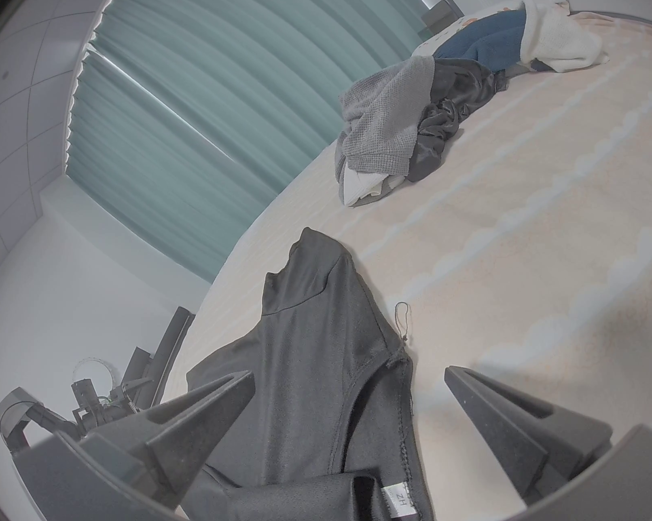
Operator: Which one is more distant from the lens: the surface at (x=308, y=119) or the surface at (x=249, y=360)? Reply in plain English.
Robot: Of the surface at (x=308, y=119) and the surface at (x=249, y=360), the more distant from the viewpoint is the surface at (x=308, y=119).
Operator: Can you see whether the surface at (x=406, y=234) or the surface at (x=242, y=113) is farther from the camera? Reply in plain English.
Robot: Seen from the camera, of the surface at (x=406, y=234) and the surface at (x=242, y=113) the further one is the surface at (x=242, y=113).
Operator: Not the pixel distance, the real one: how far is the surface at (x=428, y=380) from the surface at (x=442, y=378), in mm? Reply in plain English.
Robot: The vector from the surface at (x=428, y=380) to the surface at (x=442, y=378) has a length of 9 mm.
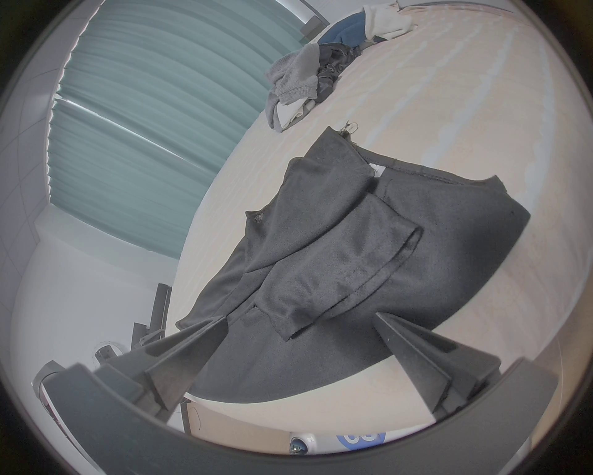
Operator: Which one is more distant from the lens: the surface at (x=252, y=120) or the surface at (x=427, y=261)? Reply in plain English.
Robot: Of the surface at (x=252, y=120) and the surface at (x=427, y=261), the more distant from the viewpoint is the surface at (x=252, y=120).
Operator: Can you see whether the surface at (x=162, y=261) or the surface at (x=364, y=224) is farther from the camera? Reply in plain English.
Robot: Seen from the camera, of the surface at (x=162, y=261) and the surface at (x=364, y=224) the further one is the surface at (x=162, y=261).
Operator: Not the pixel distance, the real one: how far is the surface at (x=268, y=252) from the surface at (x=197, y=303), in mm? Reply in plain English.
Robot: The vector from the surface at (x=268, y=252) to the surface at (x=197, y=303) has a length of 296 mm.
